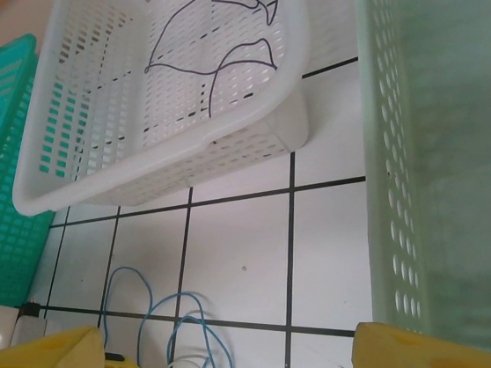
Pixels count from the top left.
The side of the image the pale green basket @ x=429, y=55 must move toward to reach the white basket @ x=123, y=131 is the left.
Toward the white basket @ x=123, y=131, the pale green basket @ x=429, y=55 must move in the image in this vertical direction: down.
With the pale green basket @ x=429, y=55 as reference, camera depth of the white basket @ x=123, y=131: farther.
